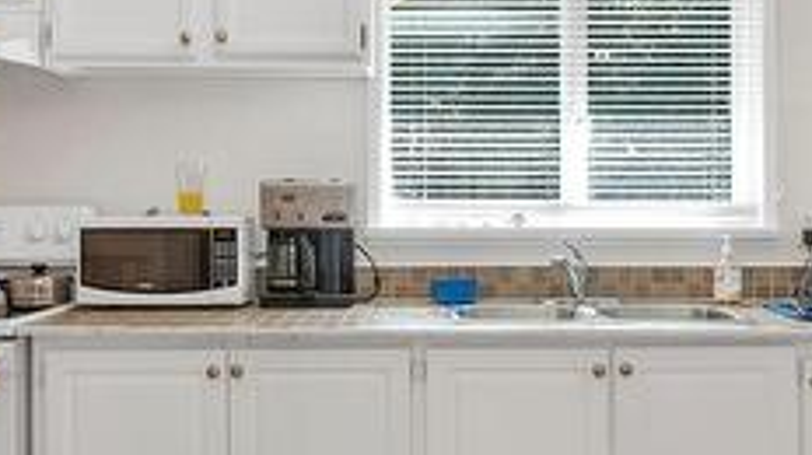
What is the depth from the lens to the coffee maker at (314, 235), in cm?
338.7
